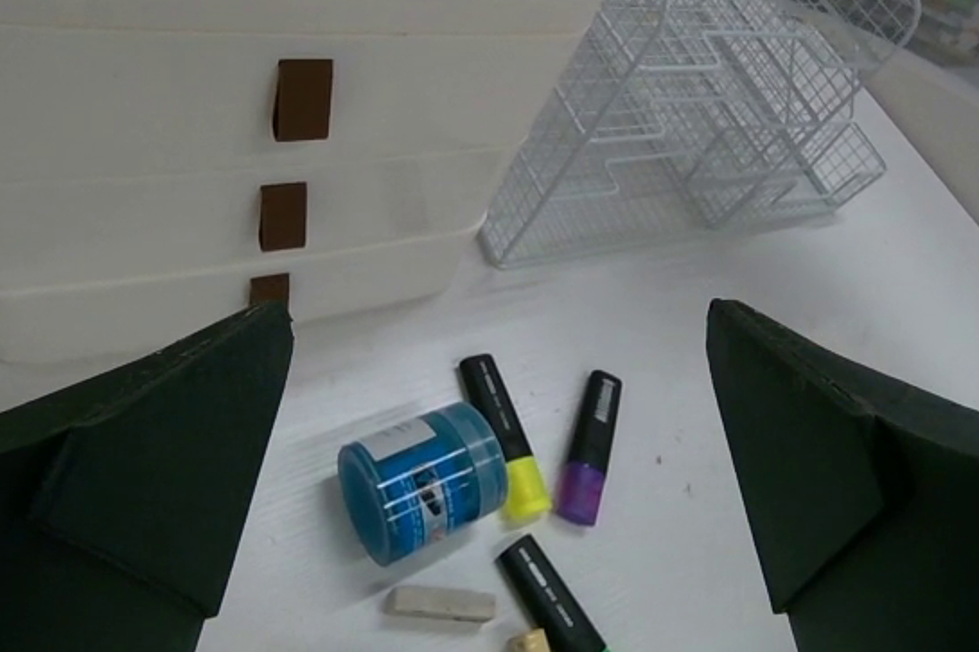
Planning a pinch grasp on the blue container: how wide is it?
3.3 in.
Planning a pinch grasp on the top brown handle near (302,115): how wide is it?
0.8 in.
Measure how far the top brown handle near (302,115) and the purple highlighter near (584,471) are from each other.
11.1 in.
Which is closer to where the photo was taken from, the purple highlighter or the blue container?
The blue container.
